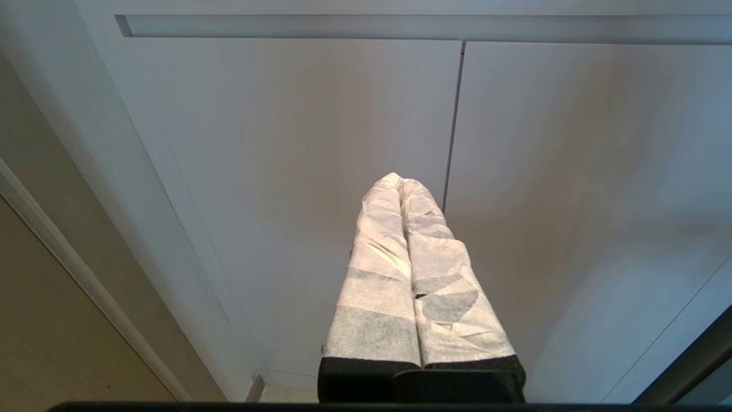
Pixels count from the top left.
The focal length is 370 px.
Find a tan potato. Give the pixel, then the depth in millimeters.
Can't see any tan potato.
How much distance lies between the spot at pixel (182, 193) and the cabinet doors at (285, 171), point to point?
Approx. 199 mm.
